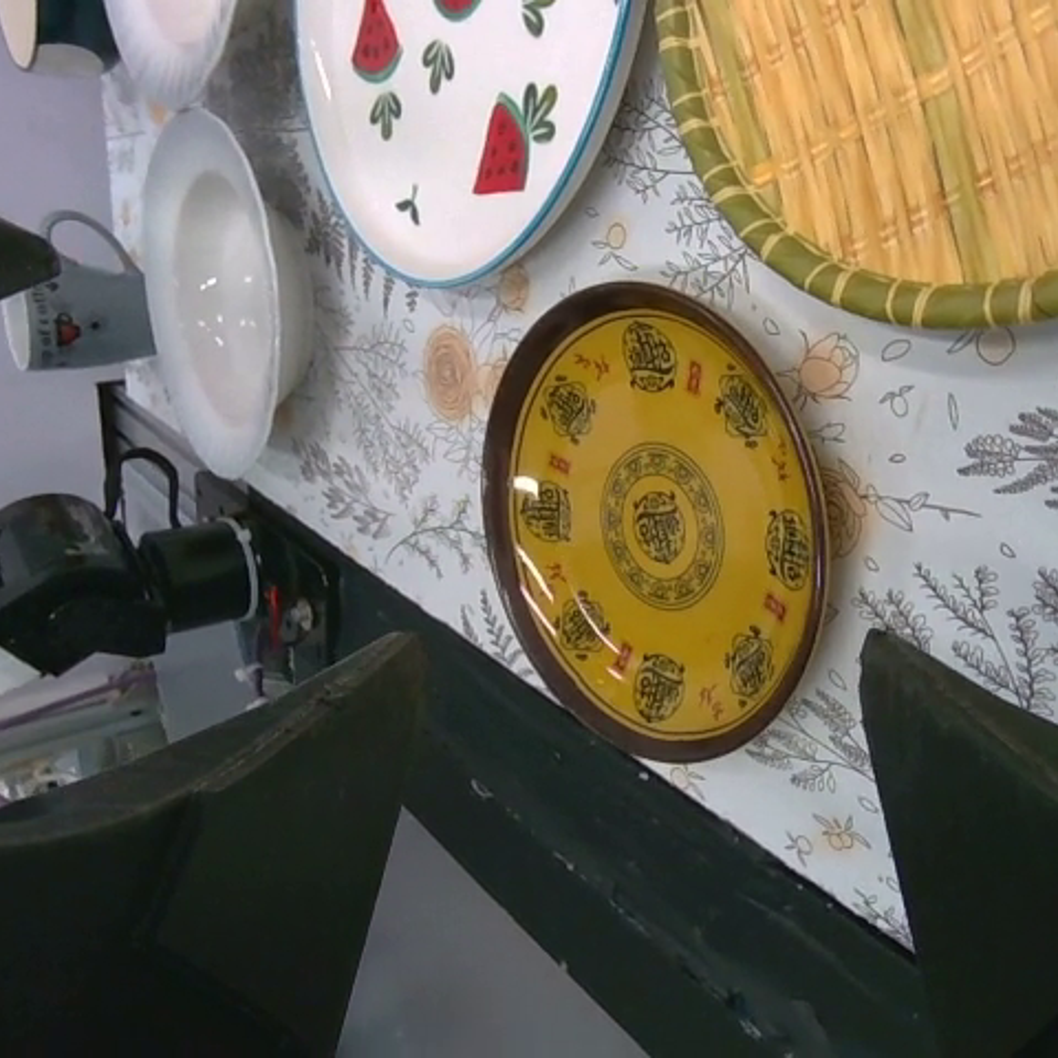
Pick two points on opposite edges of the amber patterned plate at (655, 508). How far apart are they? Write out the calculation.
Actual size ≈ 14.7 cm
Edge pixels: (616, 285), (695, 759)
Size in the image = √((695 - 616)² + (759 - 285)²) = 481 px
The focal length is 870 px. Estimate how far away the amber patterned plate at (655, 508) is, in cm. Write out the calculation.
Depth = focal length × actual size / size in the image = 870 × 14.7 / 481 = 26.6 cm
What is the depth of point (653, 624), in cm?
29.2
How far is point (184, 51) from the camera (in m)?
0.42
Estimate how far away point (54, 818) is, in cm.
6.9
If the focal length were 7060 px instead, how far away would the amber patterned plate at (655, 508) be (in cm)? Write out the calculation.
Depth = focal length × actual size / size in the image = 7060 × 14.7 / 481 = 215.8 cm
